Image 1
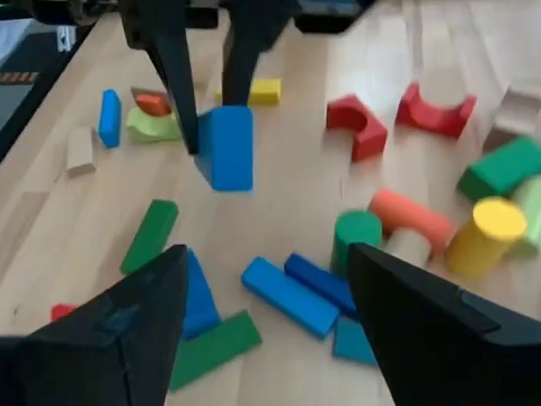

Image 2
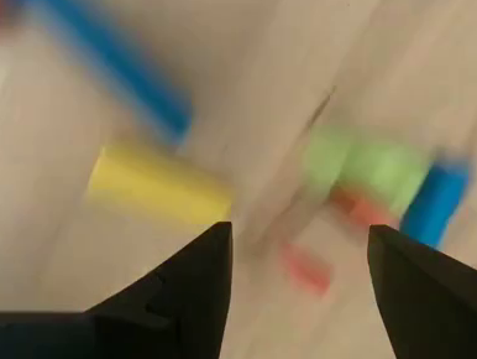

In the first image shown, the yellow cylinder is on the right.
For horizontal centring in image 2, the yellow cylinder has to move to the right.
